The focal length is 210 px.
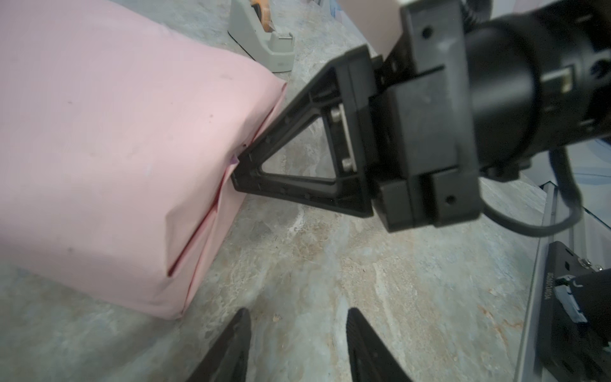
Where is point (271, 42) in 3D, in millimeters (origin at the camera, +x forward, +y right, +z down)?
(298, -40, -200)

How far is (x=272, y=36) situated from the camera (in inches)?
11.61

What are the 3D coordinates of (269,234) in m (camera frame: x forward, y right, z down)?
(0.176, -0.025, 0.030)

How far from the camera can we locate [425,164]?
2.70 inches

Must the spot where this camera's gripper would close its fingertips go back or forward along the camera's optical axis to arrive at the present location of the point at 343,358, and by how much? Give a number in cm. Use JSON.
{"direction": "forward", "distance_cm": 5.0}

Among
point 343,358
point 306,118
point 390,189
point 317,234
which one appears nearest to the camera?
point 390,189

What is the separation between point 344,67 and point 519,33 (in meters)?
0.065

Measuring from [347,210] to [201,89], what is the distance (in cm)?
9.7

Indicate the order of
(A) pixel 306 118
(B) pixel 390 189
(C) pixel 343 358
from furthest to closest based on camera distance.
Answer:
(C) pixel 343 358 → (A) pixel 306 118 → (B) pixel 390 189

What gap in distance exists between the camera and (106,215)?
0.073 meters

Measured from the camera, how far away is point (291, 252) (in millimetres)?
174

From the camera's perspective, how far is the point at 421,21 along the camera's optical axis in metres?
0.061

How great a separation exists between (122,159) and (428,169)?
0.367 ft

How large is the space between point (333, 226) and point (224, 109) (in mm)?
134

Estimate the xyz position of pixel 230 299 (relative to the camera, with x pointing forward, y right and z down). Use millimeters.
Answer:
(141, -46, 64)

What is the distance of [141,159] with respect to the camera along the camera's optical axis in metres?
0.086

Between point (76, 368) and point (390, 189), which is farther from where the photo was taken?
point (76, 368)

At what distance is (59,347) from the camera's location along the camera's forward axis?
0.107m

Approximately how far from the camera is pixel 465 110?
0.211 ft

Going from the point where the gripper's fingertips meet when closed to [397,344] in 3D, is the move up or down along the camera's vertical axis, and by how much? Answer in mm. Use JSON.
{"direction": "down", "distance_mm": 54}

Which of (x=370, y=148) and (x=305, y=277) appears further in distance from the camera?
(x=305, y=277)

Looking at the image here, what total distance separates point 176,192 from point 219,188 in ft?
0.072

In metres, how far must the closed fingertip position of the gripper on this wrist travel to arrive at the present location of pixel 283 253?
0.079

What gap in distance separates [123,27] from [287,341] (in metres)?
0.207

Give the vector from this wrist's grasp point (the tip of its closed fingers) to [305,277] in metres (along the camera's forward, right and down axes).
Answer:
(0.072, 0.005, 0.008)

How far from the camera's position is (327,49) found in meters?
0.444

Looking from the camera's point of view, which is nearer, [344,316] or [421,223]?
[421,223]
